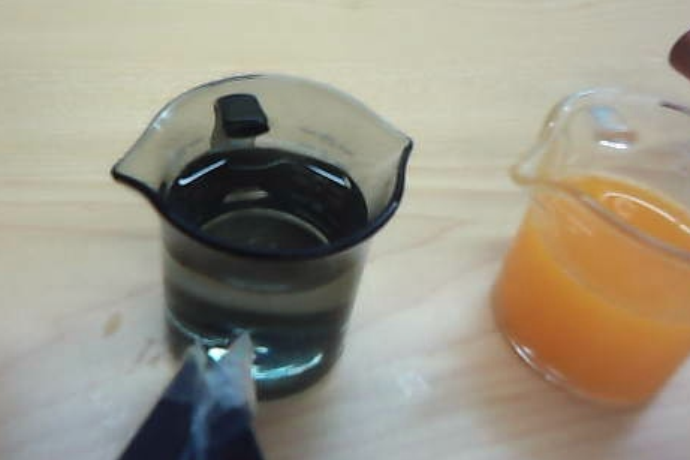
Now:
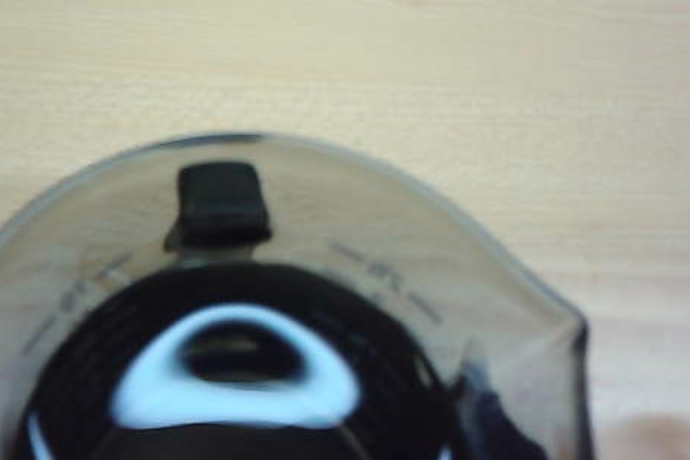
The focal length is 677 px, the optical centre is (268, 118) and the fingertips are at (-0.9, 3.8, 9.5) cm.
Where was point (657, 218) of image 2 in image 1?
[509, 135]
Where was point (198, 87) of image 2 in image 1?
[206, 72]
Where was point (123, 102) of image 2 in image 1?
[158, 85]
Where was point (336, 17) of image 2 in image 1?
[297, 20]
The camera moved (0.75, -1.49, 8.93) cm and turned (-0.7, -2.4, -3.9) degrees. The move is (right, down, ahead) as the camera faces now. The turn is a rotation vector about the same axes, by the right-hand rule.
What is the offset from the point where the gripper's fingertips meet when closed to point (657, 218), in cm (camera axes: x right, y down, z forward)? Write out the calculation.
Match in image 1: (509, 135)
Lens distortion: small
With the camera's turn undone = (509, 135) rotated by (0.7, 2.4, 3.9) degrees = (540, 145)
Shift in x = 540 - 657 = -117 px
Pixels from centre = 540 - 268 = 272 px
Depth = (focal length * move right - pixels from centre * move ahead) / shift = (677 * 0.75 - 272 * 8.93) / (-117) = (507.75 - 2428.96) / (-117) = -1921.21 / (-117) = 16.4 cm
Right of the camera = (x - centre x) * depth / focal length = (657 - 268) * 16.4 / 677 = 9.4 cm
Down from the camera = (y - centre y) * depth / focal length = (218 - 118) * 16.4 / 677 = 2.4 cm
Offset = (right, down, depth) - fingertips = (9.4, 2.4, 16.4) - (-0.9, 3.8, 9.5) = (10.3, -1.4, 6.9) cm
Is that point where the fingertips would close? no
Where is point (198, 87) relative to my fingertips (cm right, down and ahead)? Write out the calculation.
Match in image 1: (206, 72)
Lens distortion: small
With the camera's turn undone = (206, 72) rotated by (0.7, 2.4, 3.9) degrees = (238, 61)
Shift in x = 238 - 198 = 40 px
Pixels from centre = 238 - 268 = -30 px
Depth = (focal length * move right - pixels from centre * move ahead) / shift = (677 * 0.75 - (-30) * 8.93) / 40 = (507.75 - (-267.9)) / 40 = 775.65 / 40 = 19.4 cm
Right of the camera = (x - centre x) * depth / focal length = (198 - 268) * 19.4 / 677 = -2.0 cm
Down from the camera = (y - centre y) * depth / focal length = (87 - 118) * 19.4 / 677 = -0.9 cm
Offset = (right, down, depth) - fingertips = (-2.0, -0.9, 19.4) - (-0.9, 3.8, 9.5) = (-1.1, -4.7, 9.9) cm
Is that point where the fingertips would close? no
